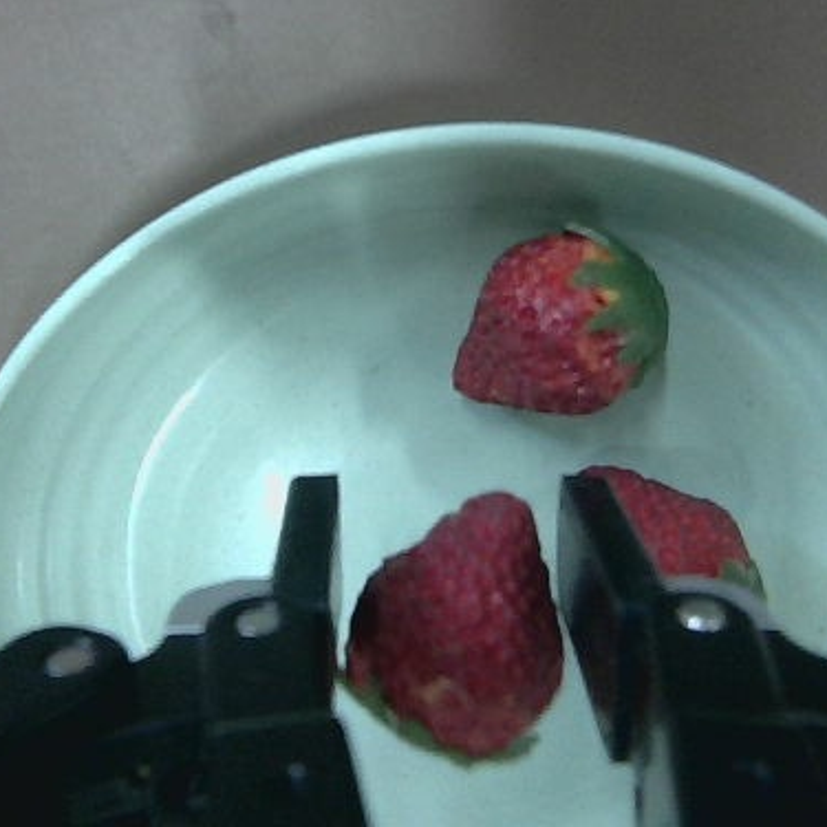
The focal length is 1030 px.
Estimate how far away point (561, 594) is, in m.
0.16
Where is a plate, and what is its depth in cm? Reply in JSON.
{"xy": [270, 331], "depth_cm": 18.6}
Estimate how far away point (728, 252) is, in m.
0.17
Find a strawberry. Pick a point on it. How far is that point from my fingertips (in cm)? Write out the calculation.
Where the fingertips would meet: pixel (453, 543), depth ≈ 15.9 cm
Strawberry: pixel (453, 640), depth ≈ 15.0 cm
Ahead = object depth − fingertip depth = 15.0 − 15.9 = -0.9 cm
Right of the fingertips ≈ -0.1 cm
Down from the fingertips ≈ 1.2 cm
Distance = √(ahead² + right² + down²) = √((-0.9)² + (-0.1)² + 1.2²) = 1.5 cm
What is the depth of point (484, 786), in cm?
22.5
